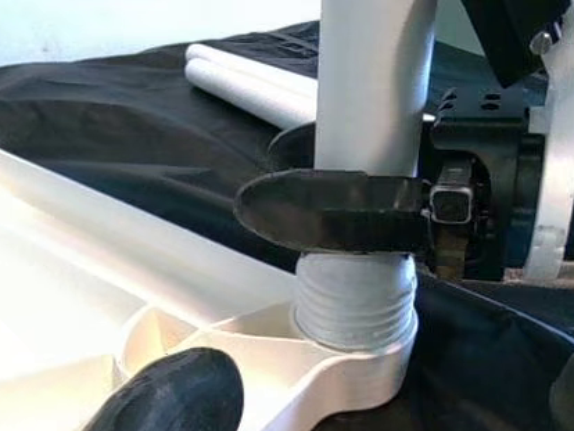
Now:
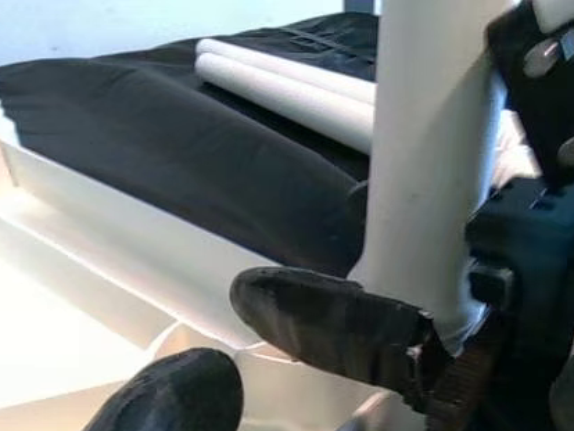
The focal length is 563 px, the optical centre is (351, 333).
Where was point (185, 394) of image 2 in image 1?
on the gripper
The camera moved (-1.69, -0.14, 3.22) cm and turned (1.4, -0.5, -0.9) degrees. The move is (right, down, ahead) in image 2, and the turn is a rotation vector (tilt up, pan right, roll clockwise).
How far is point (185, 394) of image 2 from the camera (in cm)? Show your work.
Match in image 1: it moves with the camera, so can't triangulate
Estimated depth ≈ 8.0 cm
